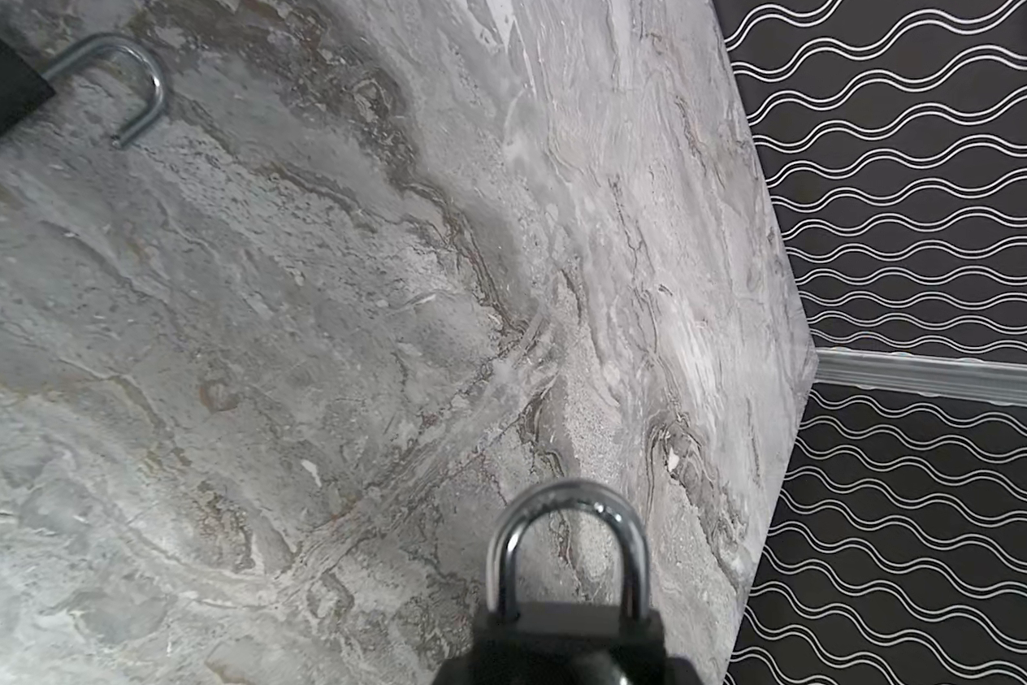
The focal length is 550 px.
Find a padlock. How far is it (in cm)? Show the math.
Pixel: (565, 661)
Opposite edges: (473, 646), (664, 646)
Size in pixels = 664 - 473 = 191 px
True size ≈ 2.9 cm
Distance = focal length · true size / size in pixels = 550 · 2.9 / 191 = 8.4 cm
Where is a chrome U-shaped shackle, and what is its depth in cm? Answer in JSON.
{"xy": [581, 495], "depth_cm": 9.1}
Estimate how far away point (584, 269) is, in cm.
37.4
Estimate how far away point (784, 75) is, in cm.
53.9
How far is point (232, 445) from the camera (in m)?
0.22
